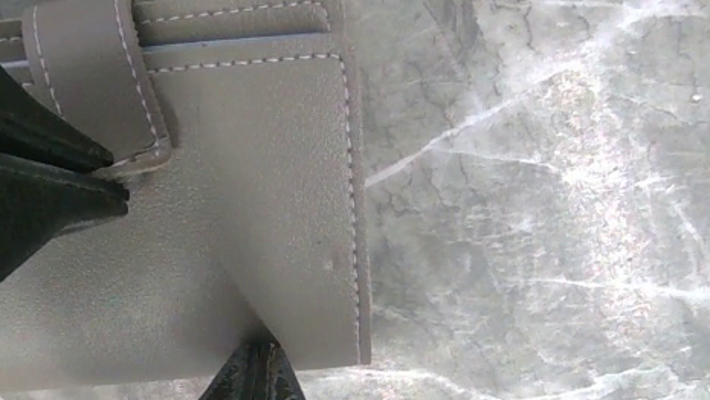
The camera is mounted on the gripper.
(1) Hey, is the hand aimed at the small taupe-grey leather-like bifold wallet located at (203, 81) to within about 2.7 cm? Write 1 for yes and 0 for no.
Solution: 0
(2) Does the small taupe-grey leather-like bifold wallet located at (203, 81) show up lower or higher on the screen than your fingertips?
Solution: higher
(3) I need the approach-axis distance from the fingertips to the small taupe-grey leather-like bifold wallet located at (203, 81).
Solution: 1.2 in
